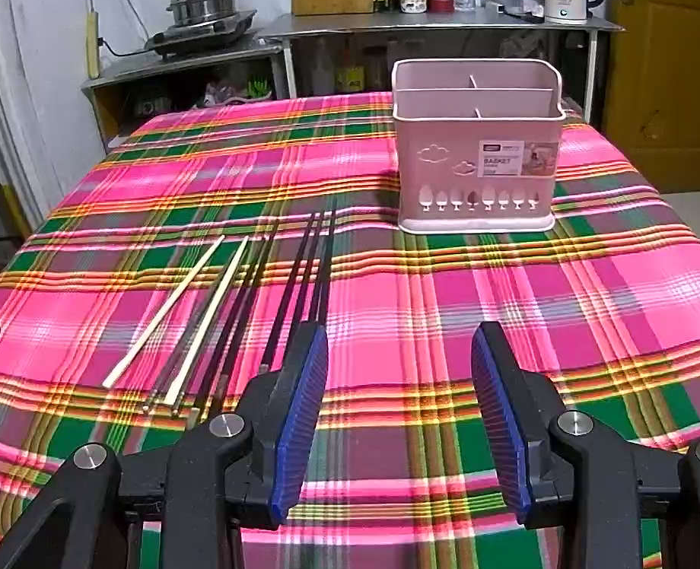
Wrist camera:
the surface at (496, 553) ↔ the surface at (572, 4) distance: 152.0 cm.
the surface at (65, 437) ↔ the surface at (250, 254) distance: 23.8 cm.
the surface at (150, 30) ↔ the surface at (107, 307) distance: 180.6 cm.
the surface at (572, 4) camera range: 115.5 cm.
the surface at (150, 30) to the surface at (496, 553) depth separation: 146.7 cm.
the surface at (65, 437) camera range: 28.2 cm.
